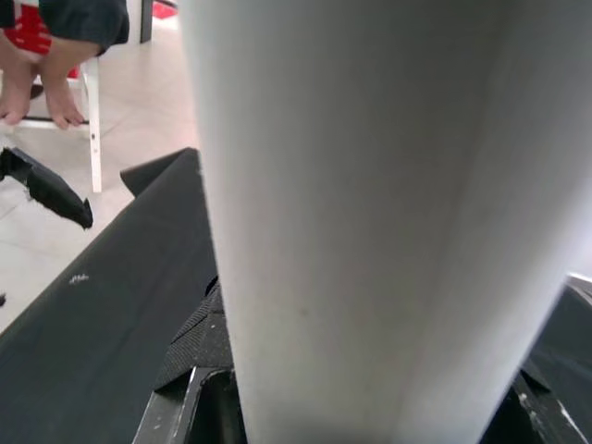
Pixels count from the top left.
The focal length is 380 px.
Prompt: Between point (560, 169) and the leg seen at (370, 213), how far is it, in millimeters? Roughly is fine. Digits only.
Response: 22

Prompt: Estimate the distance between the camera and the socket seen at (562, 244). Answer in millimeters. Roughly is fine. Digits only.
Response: no socket in this image

